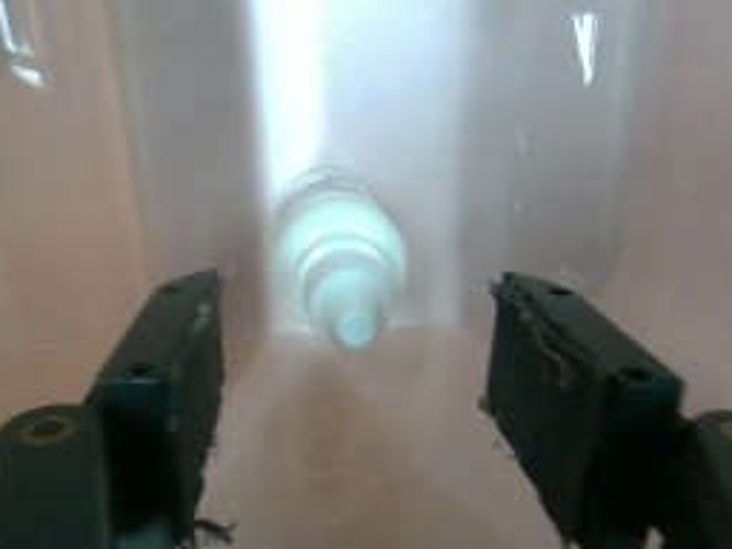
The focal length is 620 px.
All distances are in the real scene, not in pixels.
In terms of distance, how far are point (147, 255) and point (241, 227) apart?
30mm

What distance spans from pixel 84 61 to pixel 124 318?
0.251 ft

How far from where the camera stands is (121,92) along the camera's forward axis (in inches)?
6.57

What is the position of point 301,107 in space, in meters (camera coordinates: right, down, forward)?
(-0.018, -0.047, 0.175)

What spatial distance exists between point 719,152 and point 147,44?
0.545 feet

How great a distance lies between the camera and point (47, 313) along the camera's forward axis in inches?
7.30

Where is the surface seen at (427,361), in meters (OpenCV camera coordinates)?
(0.019, 0.028, 0.205)

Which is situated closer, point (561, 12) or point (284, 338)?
point (561, 12)

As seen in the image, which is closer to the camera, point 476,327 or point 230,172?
point 230,172

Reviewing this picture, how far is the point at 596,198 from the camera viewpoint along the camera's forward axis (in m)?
0.19

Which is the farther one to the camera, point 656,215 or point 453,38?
point 656,215

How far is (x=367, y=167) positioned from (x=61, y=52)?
3.54 inches

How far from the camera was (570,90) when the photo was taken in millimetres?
182

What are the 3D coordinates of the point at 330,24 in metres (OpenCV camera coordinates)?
(-0.010, -0.067, 0.168)

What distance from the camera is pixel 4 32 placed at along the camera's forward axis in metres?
0.16

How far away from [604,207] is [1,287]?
7.32 inches

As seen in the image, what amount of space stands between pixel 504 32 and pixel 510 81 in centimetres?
1.3

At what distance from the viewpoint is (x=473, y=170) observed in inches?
7.35

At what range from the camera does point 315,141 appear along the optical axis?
0.18 metres

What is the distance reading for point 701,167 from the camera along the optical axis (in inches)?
7.68

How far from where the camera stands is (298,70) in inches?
6.75
